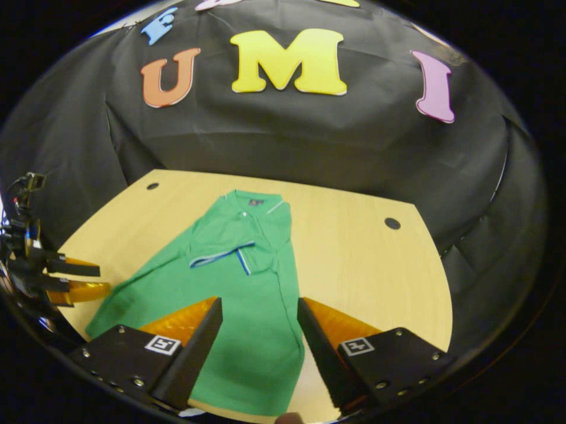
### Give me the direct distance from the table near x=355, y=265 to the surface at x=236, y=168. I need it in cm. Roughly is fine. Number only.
55

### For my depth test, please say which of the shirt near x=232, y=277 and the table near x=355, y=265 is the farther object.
table

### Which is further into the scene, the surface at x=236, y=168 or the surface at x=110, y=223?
surface at x=236, y=168

